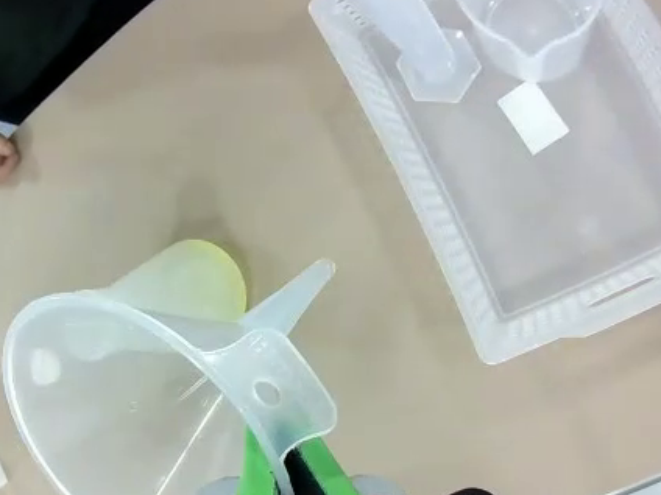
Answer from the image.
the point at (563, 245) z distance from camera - 0.413 m
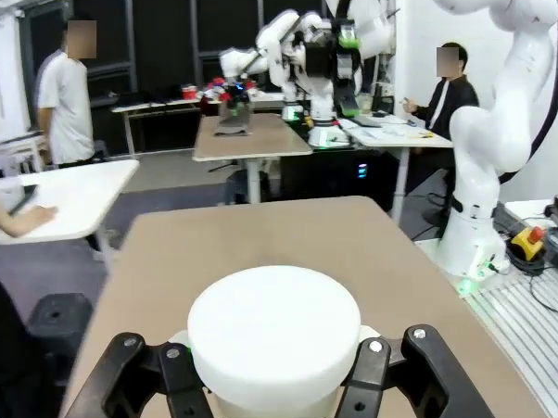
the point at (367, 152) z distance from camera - 2.560 m
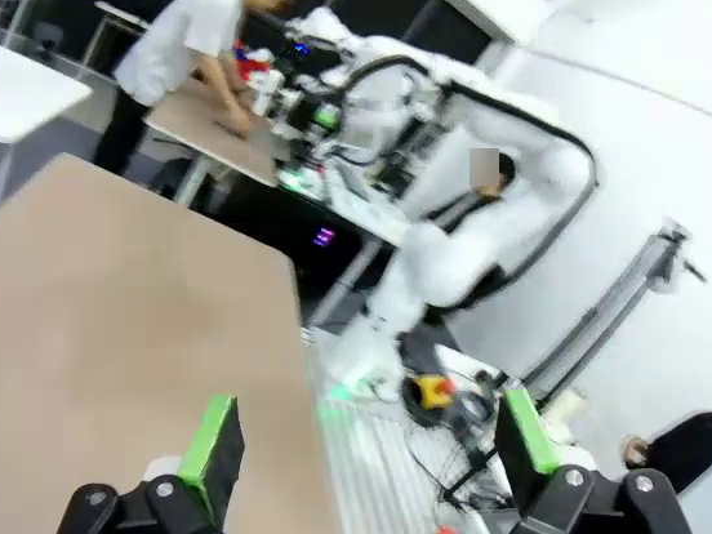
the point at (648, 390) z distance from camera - 2.131 m
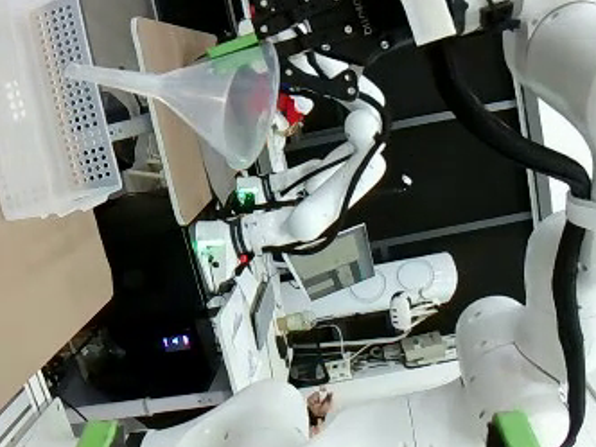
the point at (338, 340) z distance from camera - 4.737 m
